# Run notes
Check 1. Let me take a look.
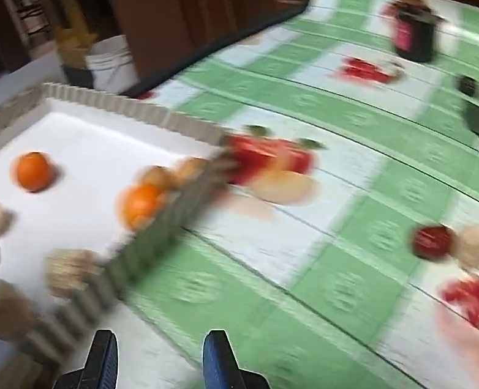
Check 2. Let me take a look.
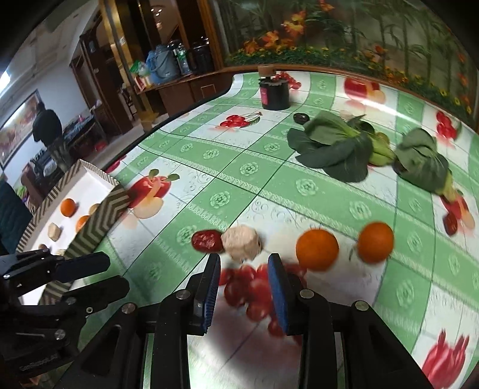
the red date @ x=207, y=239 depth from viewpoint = 14.2 centimetres
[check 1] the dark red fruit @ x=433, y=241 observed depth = 19.3 centimetres
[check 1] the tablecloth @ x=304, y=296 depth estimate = 19.3 centimetres
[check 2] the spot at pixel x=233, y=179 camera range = 20.3 centimetres
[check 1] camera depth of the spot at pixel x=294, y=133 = 30.1 centimetres
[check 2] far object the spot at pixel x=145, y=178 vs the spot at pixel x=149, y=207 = the spot at pixel x=145, y=178
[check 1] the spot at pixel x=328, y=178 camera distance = 26.0 centimetres
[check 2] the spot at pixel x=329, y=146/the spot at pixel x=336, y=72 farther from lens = the spot at pixel x=336, y=72
